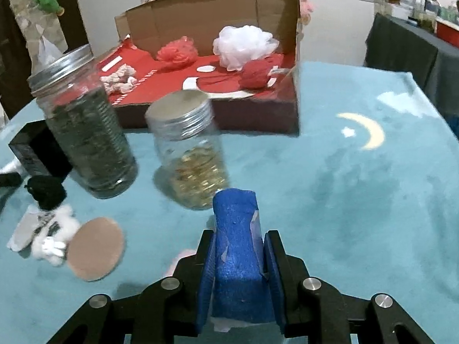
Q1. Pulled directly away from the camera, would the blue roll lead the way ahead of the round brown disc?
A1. no

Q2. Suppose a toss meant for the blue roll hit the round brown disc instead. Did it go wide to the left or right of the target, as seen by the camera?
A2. left

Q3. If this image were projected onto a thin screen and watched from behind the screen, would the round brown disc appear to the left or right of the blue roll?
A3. right

